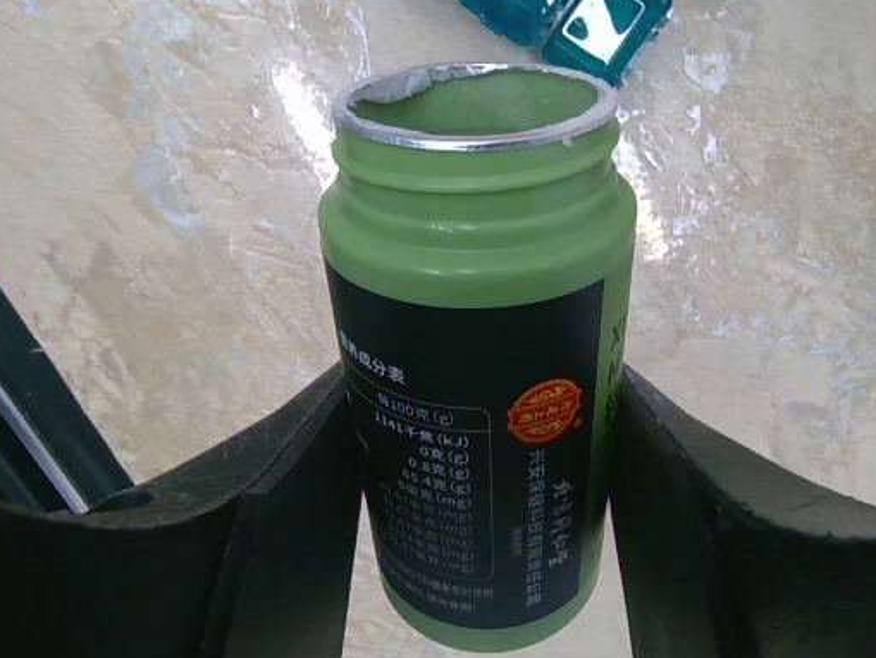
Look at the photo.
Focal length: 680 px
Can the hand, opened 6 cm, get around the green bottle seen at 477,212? yes
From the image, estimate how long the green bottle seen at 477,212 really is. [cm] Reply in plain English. The longest visible dimension of the green bottle seen at 477,212 is 11 cm.
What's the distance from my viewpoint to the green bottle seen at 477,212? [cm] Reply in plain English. The green bottle seen at 477,212 lies at roughly 9 cm from the camera.
